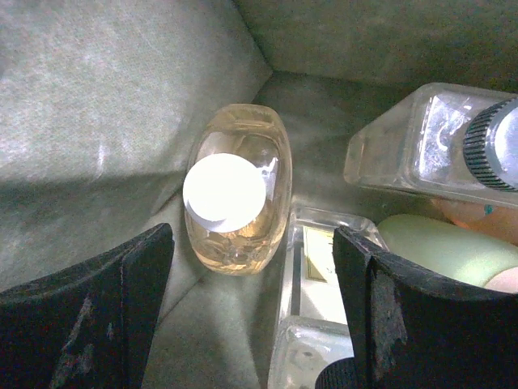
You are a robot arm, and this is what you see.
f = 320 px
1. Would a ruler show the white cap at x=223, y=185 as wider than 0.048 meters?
no
